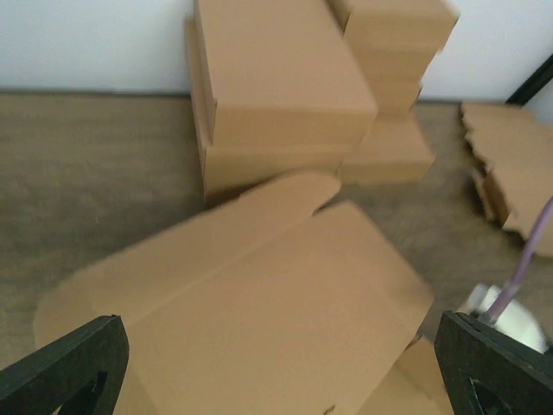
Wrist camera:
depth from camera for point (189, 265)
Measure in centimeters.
32.6
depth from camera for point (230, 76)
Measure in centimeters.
35.1
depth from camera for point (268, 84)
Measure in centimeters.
35.8
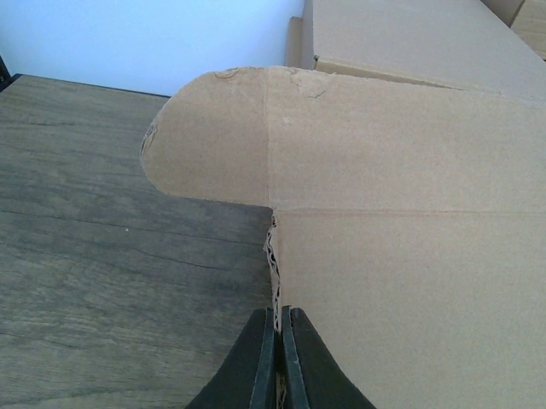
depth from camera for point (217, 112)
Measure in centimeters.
11.9
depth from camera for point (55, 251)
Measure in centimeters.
29.6
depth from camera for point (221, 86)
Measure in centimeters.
12.0
